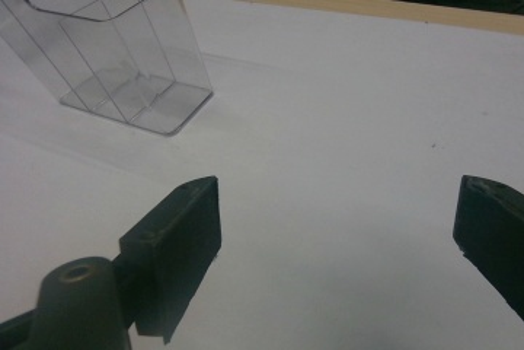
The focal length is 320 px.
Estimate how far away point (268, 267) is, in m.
0.166
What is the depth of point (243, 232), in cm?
18.0
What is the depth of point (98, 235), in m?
0.184
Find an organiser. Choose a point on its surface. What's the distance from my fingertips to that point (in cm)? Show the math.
Where the fingertips would meet: at (333, 193), depth: about 11.2 cm
Organiser: at (124, 66), depth: about 19.9 cm
Forward = object depth - fingertip depth = 19.9 - 11.2 = 8.7 cm
Right of the fingertips: about -12.5 cm
Down from the fingertips: about -7.5 cm
Straight-line distance = sqrt(forward^2 + right^2 + down^2) = sqrt(8.7^2 + (-12.5)^2 + (-7.5)^2) = 17.0 cm
